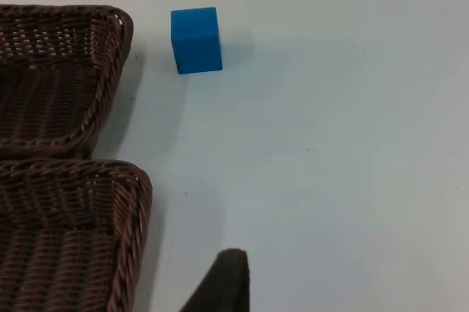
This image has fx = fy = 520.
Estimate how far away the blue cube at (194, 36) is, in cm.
56.1
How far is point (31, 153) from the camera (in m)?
0.425
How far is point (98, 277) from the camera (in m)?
0.403
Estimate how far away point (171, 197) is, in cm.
46.5
